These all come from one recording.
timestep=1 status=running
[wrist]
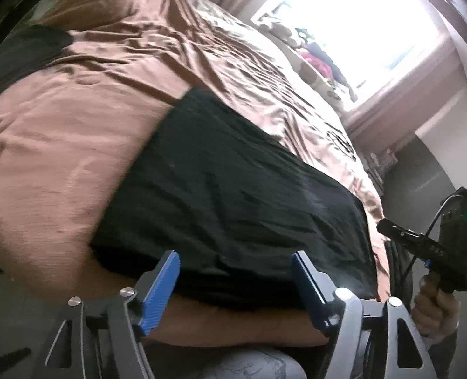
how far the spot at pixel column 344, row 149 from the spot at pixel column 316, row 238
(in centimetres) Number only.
77.5

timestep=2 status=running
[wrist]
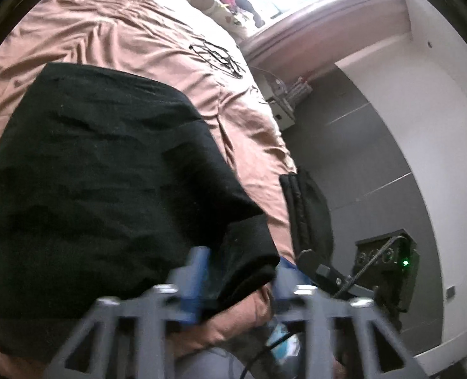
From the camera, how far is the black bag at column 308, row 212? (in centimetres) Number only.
49.4

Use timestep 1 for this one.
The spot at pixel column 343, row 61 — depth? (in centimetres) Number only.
180.9

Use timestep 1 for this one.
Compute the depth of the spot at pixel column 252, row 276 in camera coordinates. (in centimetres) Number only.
14.8

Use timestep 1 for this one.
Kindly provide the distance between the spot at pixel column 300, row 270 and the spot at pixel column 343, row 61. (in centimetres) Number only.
278.4

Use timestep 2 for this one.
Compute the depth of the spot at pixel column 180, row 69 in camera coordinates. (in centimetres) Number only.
39.3

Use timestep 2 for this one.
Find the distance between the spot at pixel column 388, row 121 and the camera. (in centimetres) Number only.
113.4

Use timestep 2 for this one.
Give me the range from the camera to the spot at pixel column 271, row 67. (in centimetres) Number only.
144.4

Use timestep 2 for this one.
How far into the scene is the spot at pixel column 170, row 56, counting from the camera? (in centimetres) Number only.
37.9

